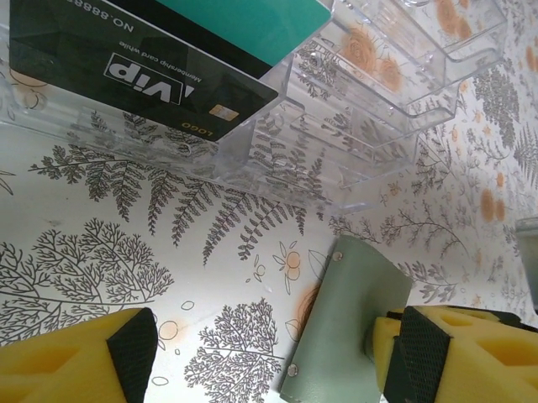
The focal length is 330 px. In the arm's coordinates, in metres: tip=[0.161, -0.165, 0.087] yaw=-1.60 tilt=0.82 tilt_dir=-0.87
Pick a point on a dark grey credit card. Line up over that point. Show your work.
Dark grey credit card: pixel (88, 48)
Where the gripper would land: (174, 283)
Gap right in the picture ≈ -0.043 m
Gap up in the picture ≈ 0.087 m
Picture right, in the arm's axes = (cos(yaw), sin(yaw)) = (cos(-1.60), sin(-1.60)) = (-0.029, -1.000)
Picture up, in the arm's axes = (-sin(yaw), cos(yaw)) = (1.000, -0.029)
Move = gap right * picture right + gap up * picture up = -0.043 * (-0.029, -1.000) + 0.087 * (1.000, -0.029) = (0.088, 0.040) m
Target = tip + move = (0.161, -0.165) + (0.088, 0.040) = (0.249, -0.125) m
Length of the move = sqrt(0.088^2 + 0.040^2) = 0.097 m
Lined up before the move (within 0.02 m)? 0.097 >= 0.02, so no
